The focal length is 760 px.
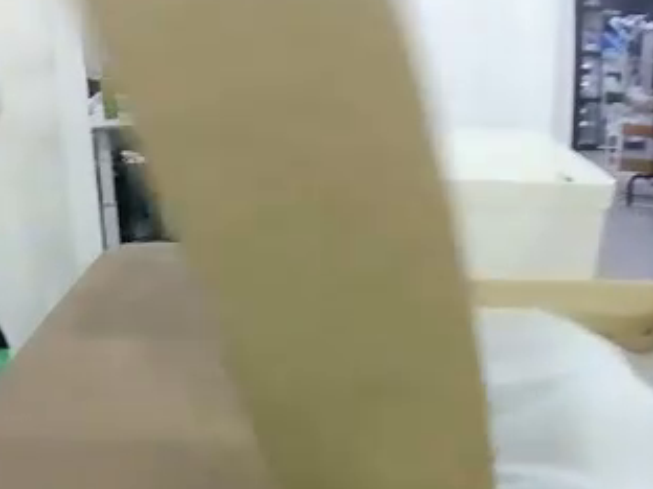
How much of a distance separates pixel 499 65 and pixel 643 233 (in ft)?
7.26

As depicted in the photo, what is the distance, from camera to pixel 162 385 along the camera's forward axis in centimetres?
58.9

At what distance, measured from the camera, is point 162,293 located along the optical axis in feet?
2.56

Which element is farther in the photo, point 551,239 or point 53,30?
point 53,30

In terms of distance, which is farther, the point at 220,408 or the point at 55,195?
the point at 55,195

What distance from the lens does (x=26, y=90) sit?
5.728 ft

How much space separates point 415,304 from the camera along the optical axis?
10.0cm

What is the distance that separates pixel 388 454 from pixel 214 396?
1.590 feet

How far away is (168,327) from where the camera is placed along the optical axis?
2.296 ft

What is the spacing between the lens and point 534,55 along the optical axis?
245.7cm

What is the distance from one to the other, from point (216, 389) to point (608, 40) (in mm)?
4953

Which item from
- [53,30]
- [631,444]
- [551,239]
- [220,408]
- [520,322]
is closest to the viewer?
[631,444]

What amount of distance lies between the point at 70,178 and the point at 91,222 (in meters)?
0.14

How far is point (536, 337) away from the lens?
41.7 centimetres

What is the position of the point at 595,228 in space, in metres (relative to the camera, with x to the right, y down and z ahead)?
(0.239, -0.019, 0.646)

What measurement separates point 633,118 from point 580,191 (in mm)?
4703

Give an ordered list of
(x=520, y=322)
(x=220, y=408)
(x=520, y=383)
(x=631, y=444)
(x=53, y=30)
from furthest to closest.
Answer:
(x=53, y=30), (x=220, y=408), (x=520, y=322), (x=520, y=383), (x=631, y=444)

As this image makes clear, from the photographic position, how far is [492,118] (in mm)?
2493

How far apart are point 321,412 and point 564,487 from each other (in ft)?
0.79

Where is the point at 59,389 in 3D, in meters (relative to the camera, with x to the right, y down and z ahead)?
(-0.215, 0.116, 0.578)

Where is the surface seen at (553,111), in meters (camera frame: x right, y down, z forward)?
(0.785, -0.468, 2.524)

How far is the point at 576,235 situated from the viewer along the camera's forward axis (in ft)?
2.12

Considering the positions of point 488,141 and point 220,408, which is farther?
point 488,141
